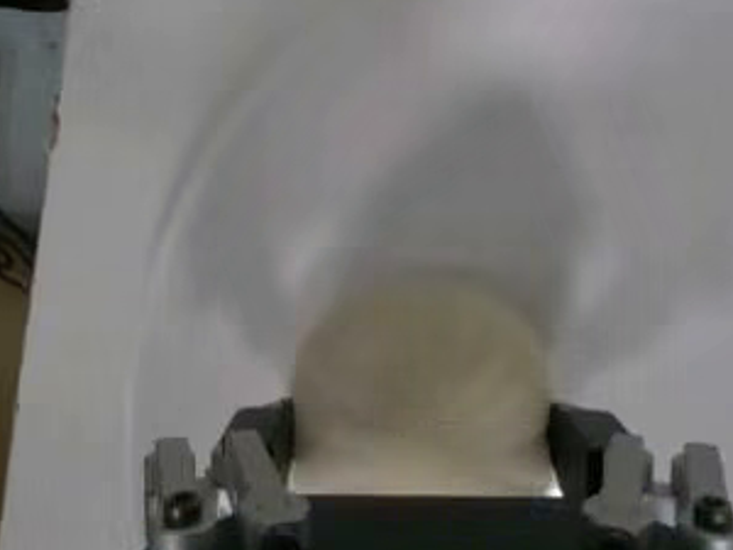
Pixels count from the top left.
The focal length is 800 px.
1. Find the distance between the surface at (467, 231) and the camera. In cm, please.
Around 25.0 cm.
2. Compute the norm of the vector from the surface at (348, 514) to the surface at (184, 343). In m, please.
Around 0.100 m.
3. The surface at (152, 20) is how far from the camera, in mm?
Around 261 mm.
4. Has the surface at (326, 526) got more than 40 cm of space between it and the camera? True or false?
False.
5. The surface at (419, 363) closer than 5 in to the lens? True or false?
False.
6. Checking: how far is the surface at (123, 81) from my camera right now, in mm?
Around 262 mm.
